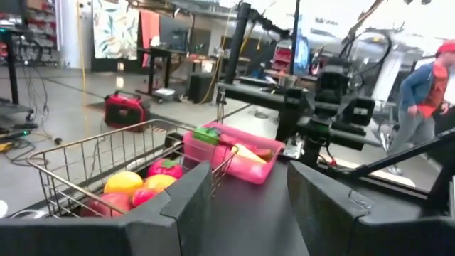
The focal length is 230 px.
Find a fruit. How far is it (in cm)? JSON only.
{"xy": [125, 182], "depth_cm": 39.8}
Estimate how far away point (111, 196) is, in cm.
34.9
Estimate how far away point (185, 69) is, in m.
5.377
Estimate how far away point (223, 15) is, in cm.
515.9
